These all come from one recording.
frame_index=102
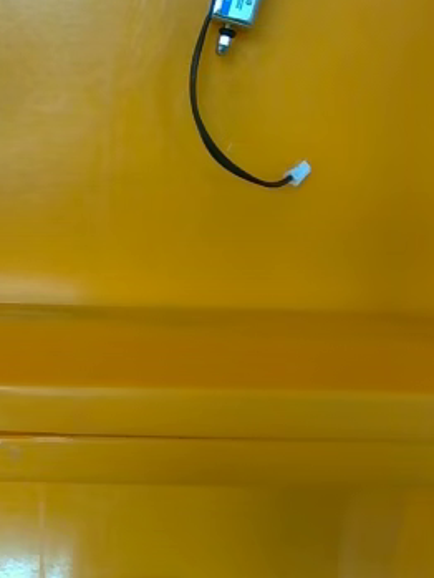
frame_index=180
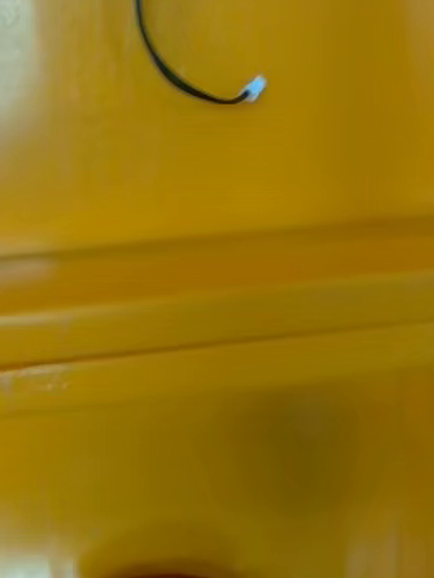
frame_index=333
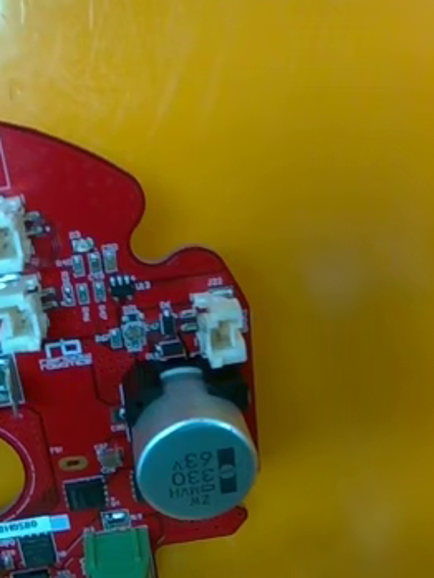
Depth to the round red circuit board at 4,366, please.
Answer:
3.5 inches.
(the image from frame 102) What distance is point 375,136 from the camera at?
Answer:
9.3 inches.
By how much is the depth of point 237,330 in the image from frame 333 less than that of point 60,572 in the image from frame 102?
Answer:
6.9 inches.
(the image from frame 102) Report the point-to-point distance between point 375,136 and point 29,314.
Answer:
5.5 inches.
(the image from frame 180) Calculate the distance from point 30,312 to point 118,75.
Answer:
3.8 inches.
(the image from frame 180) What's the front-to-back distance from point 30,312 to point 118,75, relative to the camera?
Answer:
1.9 inches.
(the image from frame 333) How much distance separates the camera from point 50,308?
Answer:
3.5 inches.
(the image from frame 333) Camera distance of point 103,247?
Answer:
3.4 inches.
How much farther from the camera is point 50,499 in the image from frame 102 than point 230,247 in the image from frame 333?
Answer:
6.0 inches.
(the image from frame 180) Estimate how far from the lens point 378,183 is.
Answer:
10.0 inches.
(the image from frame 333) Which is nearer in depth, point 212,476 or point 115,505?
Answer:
Point 212,476.
